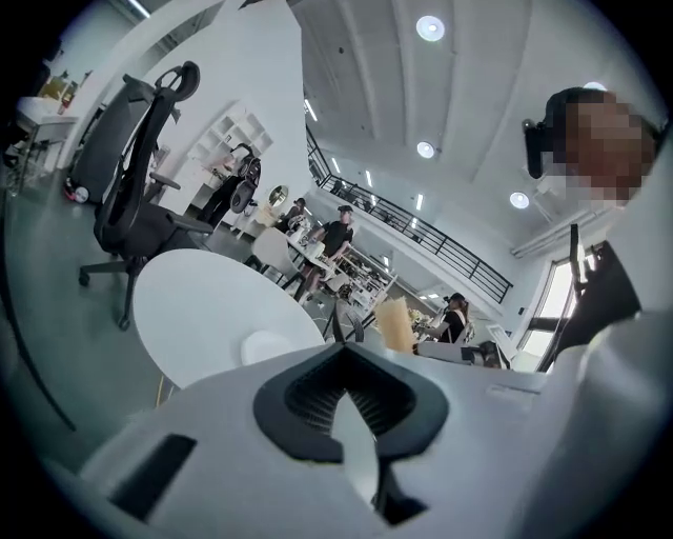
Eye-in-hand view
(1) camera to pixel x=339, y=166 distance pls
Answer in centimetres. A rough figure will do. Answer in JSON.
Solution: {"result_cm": 568}
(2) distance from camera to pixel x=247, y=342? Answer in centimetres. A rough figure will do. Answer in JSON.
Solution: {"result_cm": 25}
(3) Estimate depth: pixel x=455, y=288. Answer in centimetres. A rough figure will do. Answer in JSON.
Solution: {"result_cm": 374}
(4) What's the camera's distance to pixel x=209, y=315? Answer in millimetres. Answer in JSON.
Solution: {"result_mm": 222}
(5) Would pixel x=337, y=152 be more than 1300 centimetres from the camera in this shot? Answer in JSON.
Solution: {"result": false}
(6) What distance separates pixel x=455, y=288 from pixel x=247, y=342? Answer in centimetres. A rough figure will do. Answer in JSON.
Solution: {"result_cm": 477}
